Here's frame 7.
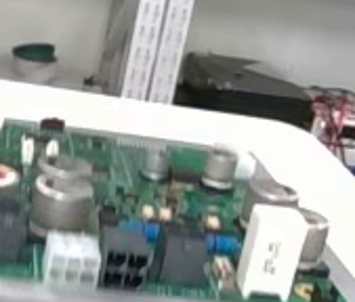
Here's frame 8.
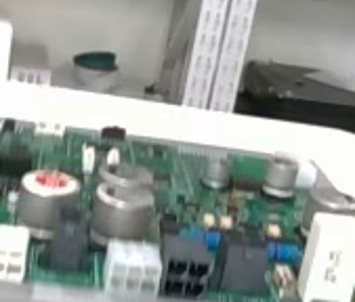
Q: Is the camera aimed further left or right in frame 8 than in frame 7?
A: left
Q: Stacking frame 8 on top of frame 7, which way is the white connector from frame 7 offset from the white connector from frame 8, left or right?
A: left
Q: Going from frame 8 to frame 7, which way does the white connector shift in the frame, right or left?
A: left
